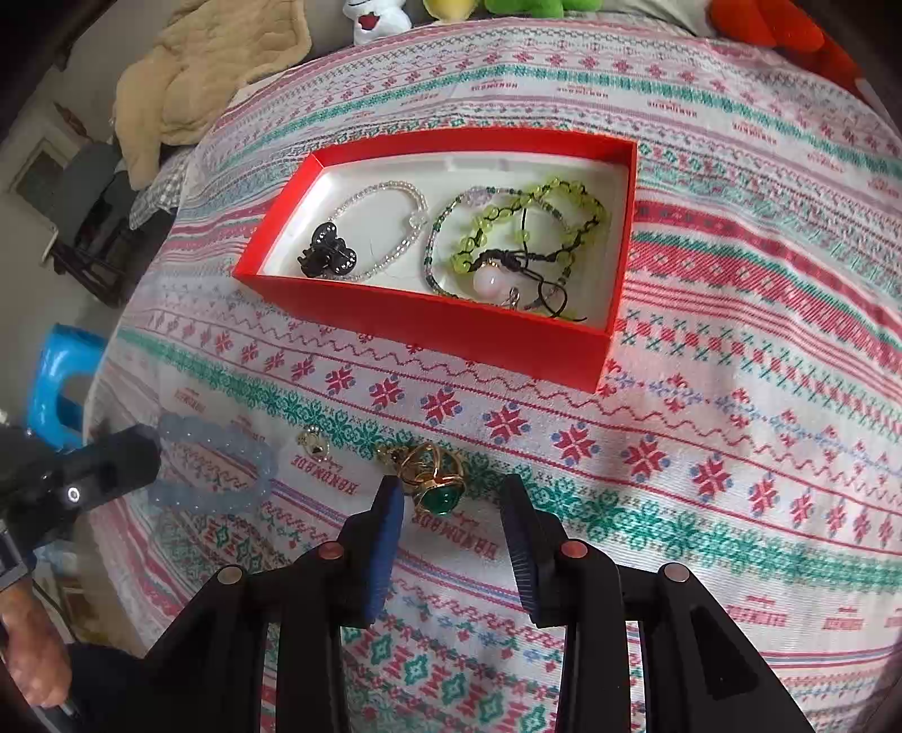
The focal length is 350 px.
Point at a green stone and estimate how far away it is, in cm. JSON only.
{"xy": [440, 502], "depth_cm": 12.2}
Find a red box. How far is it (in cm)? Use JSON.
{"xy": [512, 339], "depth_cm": 10.8}
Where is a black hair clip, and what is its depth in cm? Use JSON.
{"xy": [327, 253], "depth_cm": 13.6}
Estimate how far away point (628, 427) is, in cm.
11.9
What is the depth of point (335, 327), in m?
0.181
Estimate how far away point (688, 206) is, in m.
0.129
